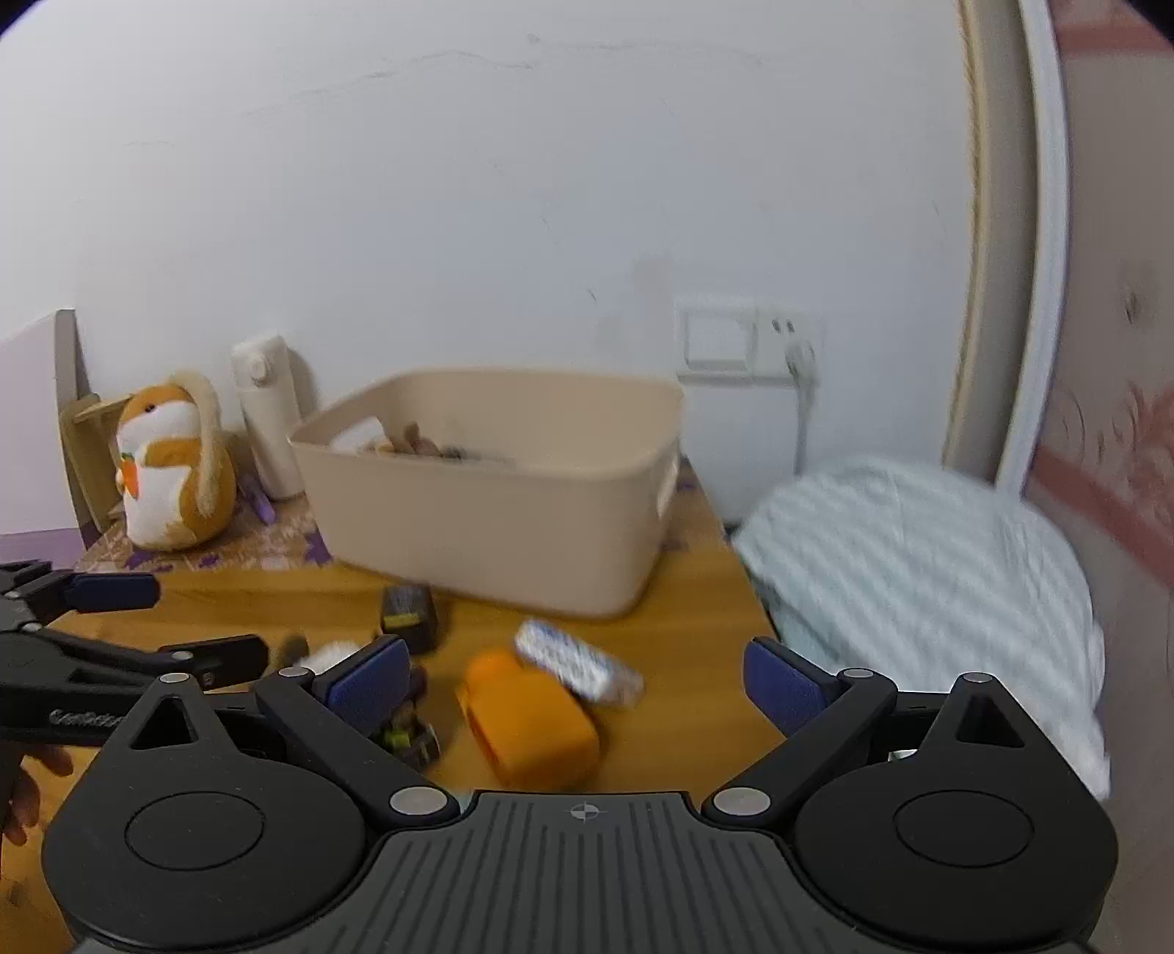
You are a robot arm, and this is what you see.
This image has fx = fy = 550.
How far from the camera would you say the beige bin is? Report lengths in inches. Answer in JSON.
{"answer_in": 13.1}
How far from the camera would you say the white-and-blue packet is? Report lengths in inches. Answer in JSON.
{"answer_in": 11.2}
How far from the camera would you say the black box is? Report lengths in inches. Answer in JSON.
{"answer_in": 13.4}
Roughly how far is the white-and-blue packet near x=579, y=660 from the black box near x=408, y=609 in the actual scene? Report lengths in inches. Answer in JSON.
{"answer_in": 4.9}
